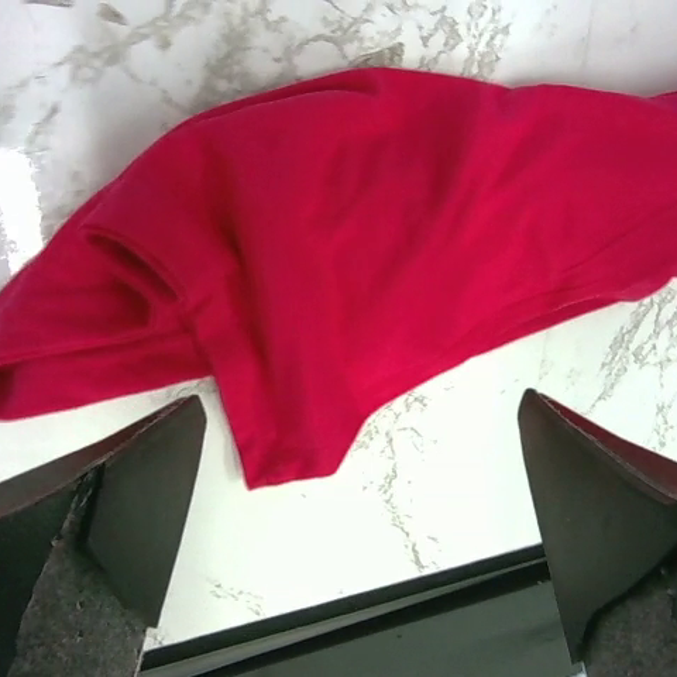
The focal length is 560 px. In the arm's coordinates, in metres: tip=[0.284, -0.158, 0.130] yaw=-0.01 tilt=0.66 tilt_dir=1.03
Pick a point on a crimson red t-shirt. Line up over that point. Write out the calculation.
Crimson red t-shirt: at (336, 236)
Where the gripper would land: (275, 316)
Gap right in the picture ≈ 0.025 m
Gap up in the picture ≈ 0.034 m
Picture right, in the arm's axes = (cos(yaw), sin(yaw)) = (cos(-0.01), sin(-0.01)) = (1.000, -0.010)
Picture up, in the arm's axes = (-sin(yaw), cos(yaw)) = (0.010, 1.000)
Move = gap right * picture right + gap up * picture up = 0.025 * (1.000, -0.010) + 0.034 * (0.010, 1.000) = (0.025, 0.034) m
New position = tip + move = (0.284, -0.158) + (0.025, 0.034) = (0.309, -0.124) m
Distance to move = sqrt(0.025^2 + 0.034^2) = 0.042 m
Lined up before the move (within 0.02 m)? 0.042 >= 0.02, so no
